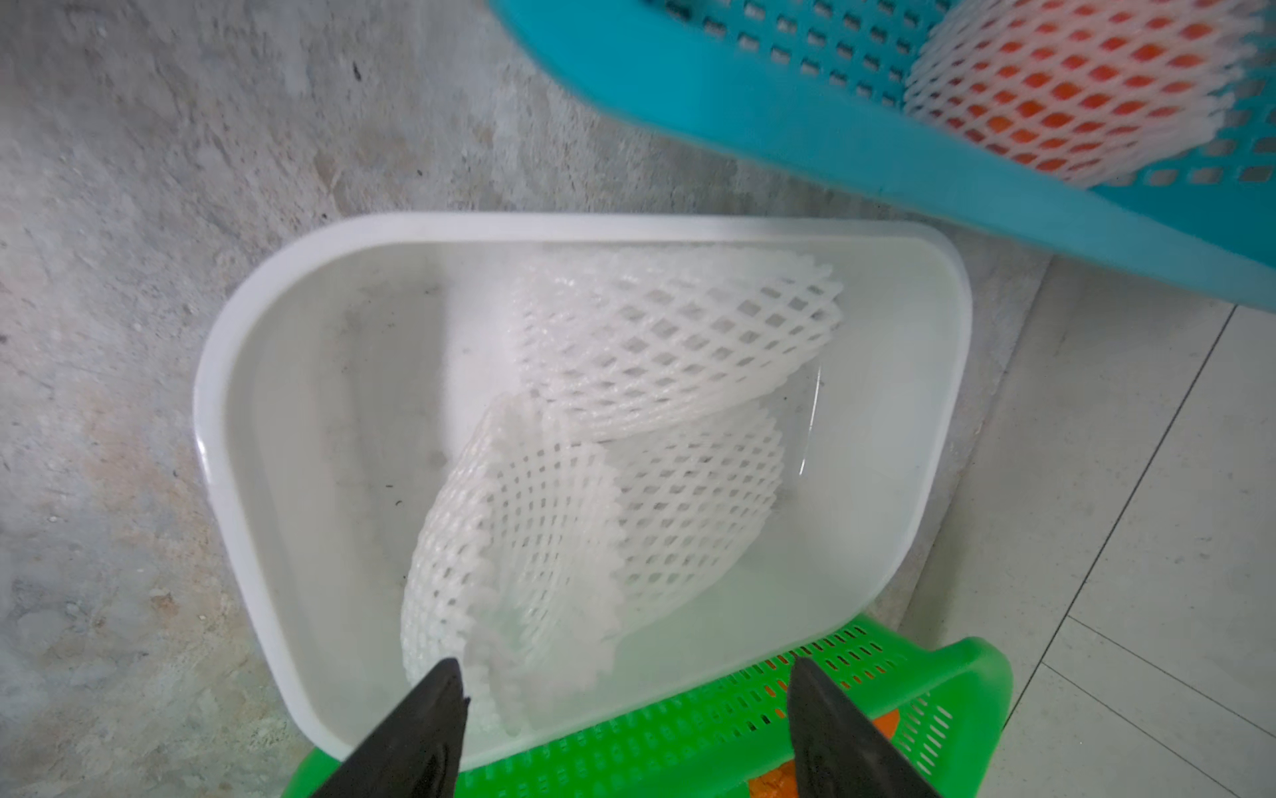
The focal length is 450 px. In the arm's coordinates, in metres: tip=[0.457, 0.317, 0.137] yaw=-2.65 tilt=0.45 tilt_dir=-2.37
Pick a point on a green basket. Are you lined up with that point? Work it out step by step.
Green basket: pixel (702, 741)
Going straight down, the gripper lands at: (511, 462)
Error right in the image ≈ 0.046 m
Error up in the image ≈ -0.076 m
Image right, in the arm's axes = (cos(yaw), sin(yaw)) = (cos(-2.65), sin(-2.65)) = (-0.882, -0.472)
Image up, in the arm's axes = (-sin(yaw), cos(yaw)) = (0.472, -0.882)
Move = error right * image right + error up * image up = 0.046 * (-0.882, -0.472) + (-0.076) * (0.472, -0.882) = (-0.076, 0.045) m
Target = tip + move = (0.457, 0.317) + (-0.076, 0.045) = (0.381, 0.362) m
Distance to move = sqrt((-0.076)^2 + 0.045^2) = 0.088 m
Lined up (within 0.02 m)? 0.088 >= 0.02, so no
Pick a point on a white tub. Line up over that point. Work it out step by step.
White tub: pixel (356, 364)
Going straight down, the gripper lands at: (511, 462)
Error right in the image ≈ -0.051 m
Error up in the image ≈ 0.044 m
Image right, in the arm's axes = (cos(yaw), sin(yaw)) = (cos(-2.65), sin(-2.65)) = (-0.882, -0.472)
Image up, in the arm's axes = (-sin(yaw), cos(yaw)) = (0.472, -0.882)
Move = error right * image right + error up * image up = -0.051 * (-0.882, -0.472) + 0.044 * (0.472, -0.882) = (0.066, -0.015) m
Target = tip + move = (0.457, 0.317) + (0.066, -0.015) = (0.523, 0.302) m
Distance to move = sqrt(0.066^2 + (-0.015)^2) = 0.068 m
Lined up to begin with (within 0.02 m)? 0.068 >= 0.02, so no
